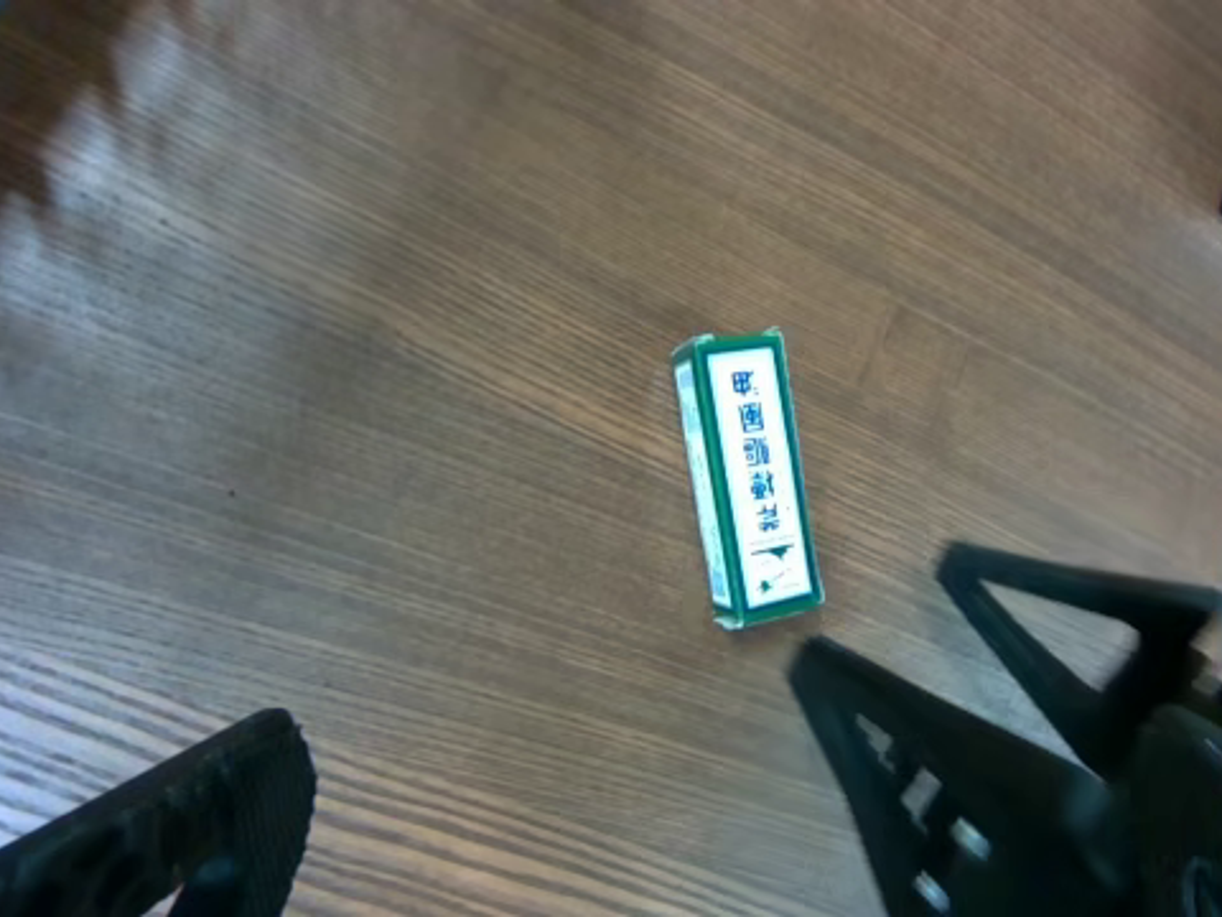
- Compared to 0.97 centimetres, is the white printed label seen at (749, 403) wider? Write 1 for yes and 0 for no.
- 1
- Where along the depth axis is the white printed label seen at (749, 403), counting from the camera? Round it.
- around 27 centimetres
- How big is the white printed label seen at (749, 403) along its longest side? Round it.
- around 8 centimetres
